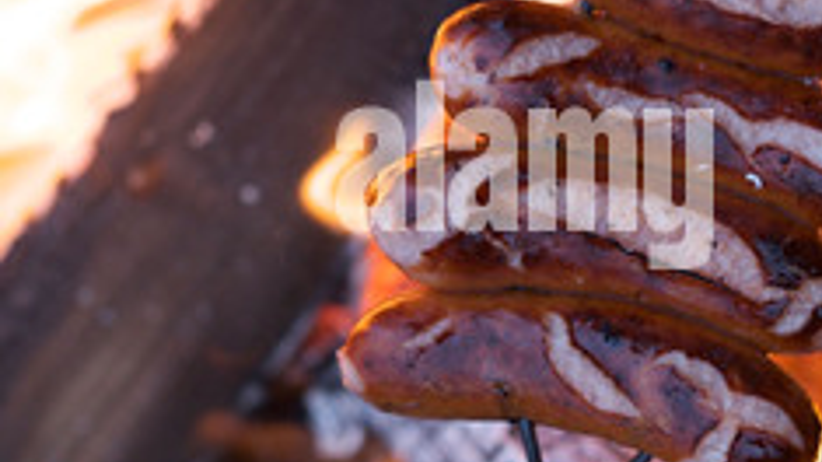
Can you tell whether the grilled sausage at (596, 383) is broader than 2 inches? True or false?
False.
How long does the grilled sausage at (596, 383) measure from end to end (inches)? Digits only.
4.5
